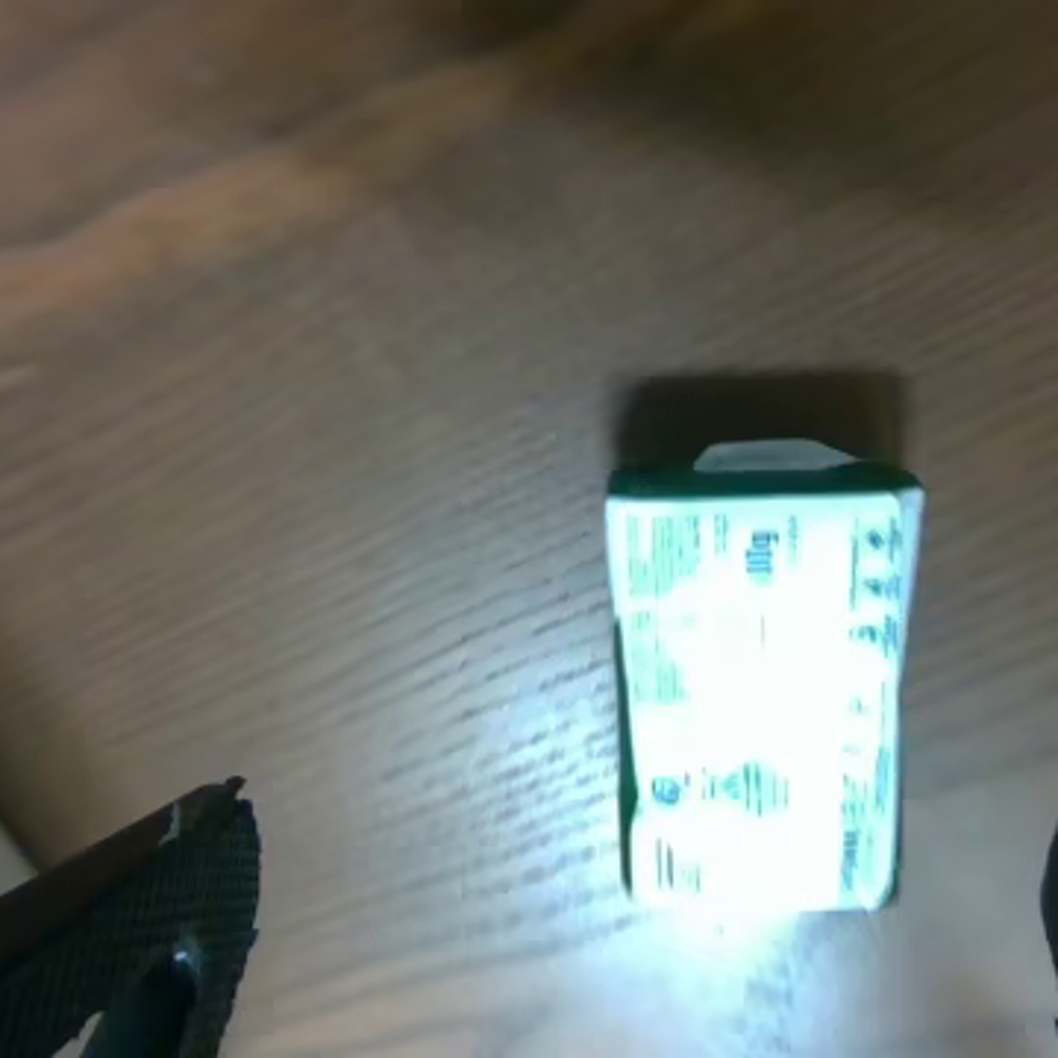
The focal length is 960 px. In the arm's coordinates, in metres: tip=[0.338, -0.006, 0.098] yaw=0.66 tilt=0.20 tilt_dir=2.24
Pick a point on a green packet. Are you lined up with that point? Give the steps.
Green packet: at (762, 539)
Going straight down, the gripper lands at: (643, 620)
Error right in the picture ≈ 0.021 m
Error up in the picture ≈ 0.015 m
Picture right, in the arm's axes = (cos(yaw), sin(yaw)) = (cos(0.66), sin(0.66)) = (0.790, 0.613)
Picture up, in the arm's axes = (-sin(yaw), cos(yaw)) = (-0.613, 0.790)
Move = error right × picture right + error up × picture up = 0.021 × (0.790, 0.613) + 0.015 × (-0.613, 0.790) = (0.007, 0.025) m
New position = tip + move = (0.338, -0.006) + (0.007, 0.025) = (0.345, 0.019) m
Length of the move = √(0.007² + 0.025²) = 0.026 m
Lined up (within 0.02 m)? 0.026 ≥ 0.02, so no
